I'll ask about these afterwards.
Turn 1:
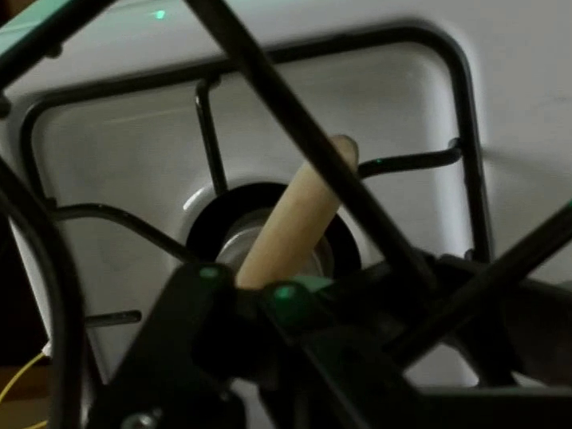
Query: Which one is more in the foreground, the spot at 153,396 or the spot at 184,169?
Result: The spot at 153,396
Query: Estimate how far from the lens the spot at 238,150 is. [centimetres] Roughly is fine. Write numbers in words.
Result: Thirty-one centimetres
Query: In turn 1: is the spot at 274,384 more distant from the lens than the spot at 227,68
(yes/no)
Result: No
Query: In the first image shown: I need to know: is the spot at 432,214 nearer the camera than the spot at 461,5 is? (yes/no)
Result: No
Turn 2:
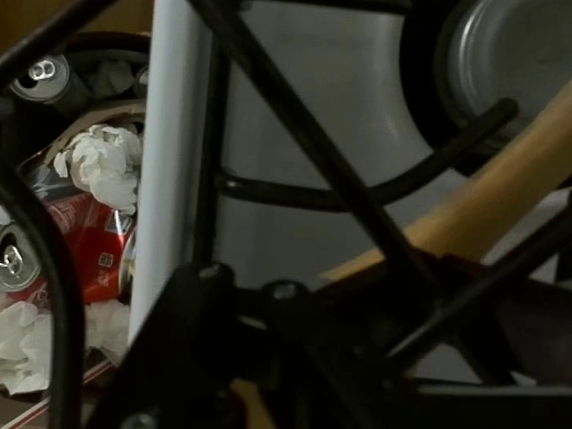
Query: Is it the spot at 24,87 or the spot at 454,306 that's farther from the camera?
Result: The spot at 24,87
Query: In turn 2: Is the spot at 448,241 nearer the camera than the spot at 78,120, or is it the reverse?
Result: The spot at 448,241
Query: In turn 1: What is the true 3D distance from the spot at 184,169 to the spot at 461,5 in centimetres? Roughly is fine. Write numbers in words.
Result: Sixteen centimetres
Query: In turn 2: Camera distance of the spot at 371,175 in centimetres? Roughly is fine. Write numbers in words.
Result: Twenty-two centimetres
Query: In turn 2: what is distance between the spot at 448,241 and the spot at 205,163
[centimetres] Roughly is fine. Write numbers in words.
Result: Nine centimetres
